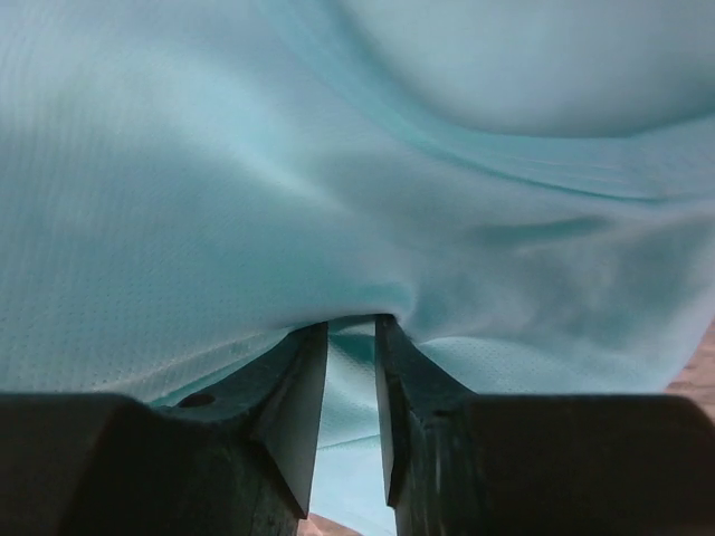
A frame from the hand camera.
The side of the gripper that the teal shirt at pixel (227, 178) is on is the left.
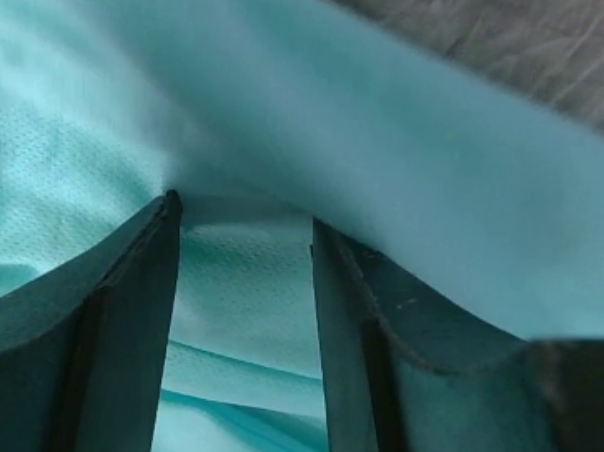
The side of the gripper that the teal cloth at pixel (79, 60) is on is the left.
